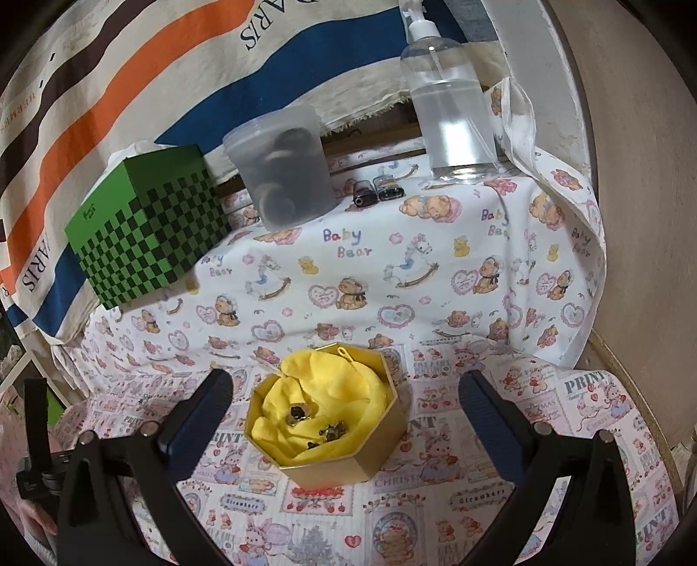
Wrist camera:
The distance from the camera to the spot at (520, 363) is 20 cm.
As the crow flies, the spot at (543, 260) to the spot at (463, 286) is 9 cm.
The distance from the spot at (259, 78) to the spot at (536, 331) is 43 cm.
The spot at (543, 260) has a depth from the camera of 20 cm.
